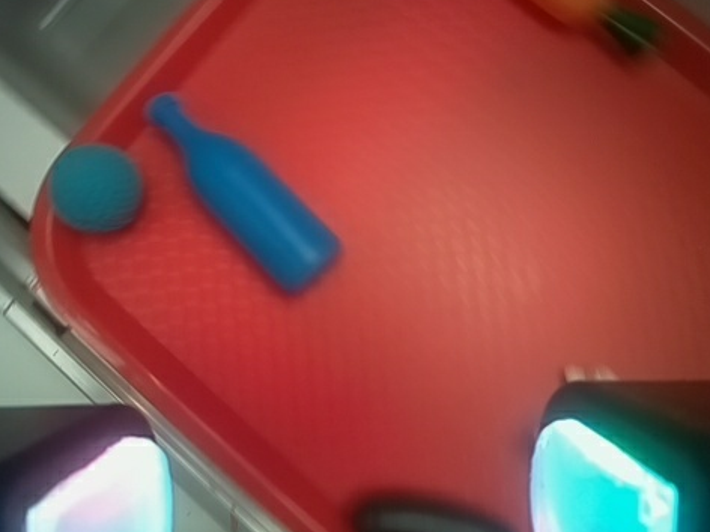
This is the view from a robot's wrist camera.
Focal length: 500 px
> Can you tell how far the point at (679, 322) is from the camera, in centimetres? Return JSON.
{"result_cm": 23.3}
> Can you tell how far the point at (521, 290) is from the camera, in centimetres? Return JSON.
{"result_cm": 23.5}
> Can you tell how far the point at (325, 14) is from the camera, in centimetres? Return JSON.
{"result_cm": 24.8}
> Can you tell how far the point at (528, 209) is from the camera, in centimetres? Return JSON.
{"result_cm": 23.9}
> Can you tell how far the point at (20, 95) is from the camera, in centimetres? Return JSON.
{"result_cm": 25.0}
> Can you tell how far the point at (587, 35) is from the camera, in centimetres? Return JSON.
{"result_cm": 24.6}
